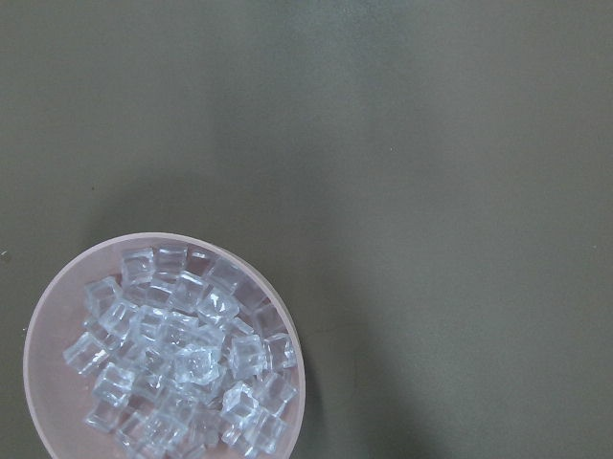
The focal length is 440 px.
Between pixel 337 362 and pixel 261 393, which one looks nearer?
pixel 261 393

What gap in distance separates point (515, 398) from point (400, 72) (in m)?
0.280

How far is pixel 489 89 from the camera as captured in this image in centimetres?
34.7

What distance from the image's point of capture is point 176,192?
1.271 feet

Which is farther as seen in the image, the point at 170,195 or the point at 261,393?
the point at 170,195

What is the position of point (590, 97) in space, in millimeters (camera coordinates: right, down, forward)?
(216, -101, 338)

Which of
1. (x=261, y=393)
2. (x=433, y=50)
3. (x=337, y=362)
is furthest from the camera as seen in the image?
(x=337, y=362)

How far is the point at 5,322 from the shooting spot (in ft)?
1.372

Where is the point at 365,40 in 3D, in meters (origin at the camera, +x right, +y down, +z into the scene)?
(0.047, -0.152, 0.358)

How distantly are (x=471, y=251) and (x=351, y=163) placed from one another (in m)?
0.121

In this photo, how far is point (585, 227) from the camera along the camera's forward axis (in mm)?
344

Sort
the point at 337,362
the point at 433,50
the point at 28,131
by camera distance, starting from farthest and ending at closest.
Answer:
the point at 28,131 → the point at 337,362 → the point at 433,50

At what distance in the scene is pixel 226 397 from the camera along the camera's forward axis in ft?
1.073

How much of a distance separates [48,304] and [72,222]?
0.374ft

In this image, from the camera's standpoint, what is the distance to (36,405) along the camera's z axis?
313 millimetres

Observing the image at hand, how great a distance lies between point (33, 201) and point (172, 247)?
0.586 feet

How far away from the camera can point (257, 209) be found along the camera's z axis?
1.242 ft

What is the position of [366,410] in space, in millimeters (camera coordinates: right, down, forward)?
(50, 155, 376)

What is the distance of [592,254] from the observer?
0.344 metres

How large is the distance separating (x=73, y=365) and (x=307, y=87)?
0.287 metres

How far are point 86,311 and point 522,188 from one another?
35.4 cm

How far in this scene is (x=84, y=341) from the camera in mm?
342
